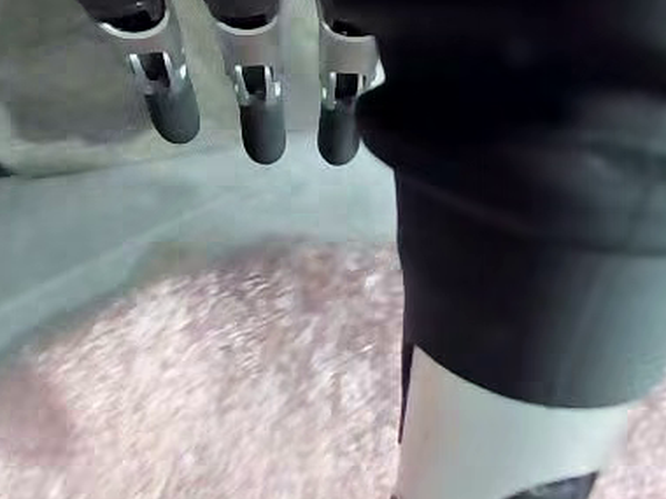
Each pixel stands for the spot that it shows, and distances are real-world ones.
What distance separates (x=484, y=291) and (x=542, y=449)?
0.072 feet

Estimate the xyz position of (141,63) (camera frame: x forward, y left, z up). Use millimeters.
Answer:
(143, 51, 50)

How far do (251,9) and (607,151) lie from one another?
107 mm

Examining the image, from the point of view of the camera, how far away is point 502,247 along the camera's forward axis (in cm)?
5.6

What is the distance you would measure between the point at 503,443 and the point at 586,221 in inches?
1.22

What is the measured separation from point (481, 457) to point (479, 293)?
0.02m

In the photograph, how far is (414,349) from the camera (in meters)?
0.07

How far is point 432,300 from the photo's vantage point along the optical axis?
66 mm

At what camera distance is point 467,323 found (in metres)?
0.06

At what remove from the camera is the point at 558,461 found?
65mm

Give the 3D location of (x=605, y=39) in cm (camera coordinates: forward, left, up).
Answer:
(4.4, -2.3, 1.8)

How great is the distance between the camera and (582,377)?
6.0 centimetres

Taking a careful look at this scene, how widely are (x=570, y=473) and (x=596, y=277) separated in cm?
2.9

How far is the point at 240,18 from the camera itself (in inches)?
5.32

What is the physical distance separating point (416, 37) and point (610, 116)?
0.068 feet

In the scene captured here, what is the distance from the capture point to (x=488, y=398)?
0.210ft

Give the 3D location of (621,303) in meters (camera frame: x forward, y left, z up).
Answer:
(0.055, -0.031, -0.006)

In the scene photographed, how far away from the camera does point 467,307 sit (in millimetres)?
62
